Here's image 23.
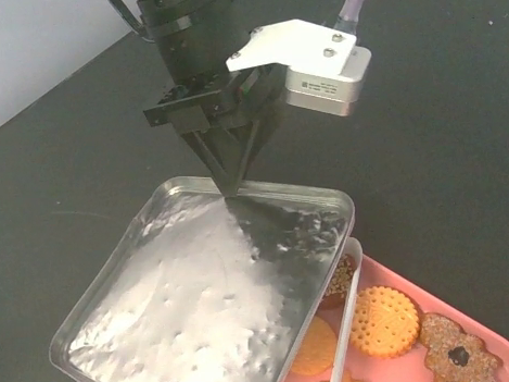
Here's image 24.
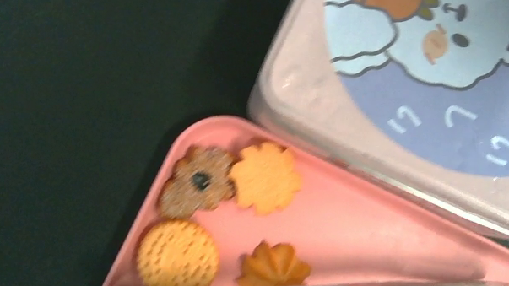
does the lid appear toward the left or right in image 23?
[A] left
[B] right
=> [A]
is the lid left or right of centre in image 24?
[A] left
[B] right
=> [B]
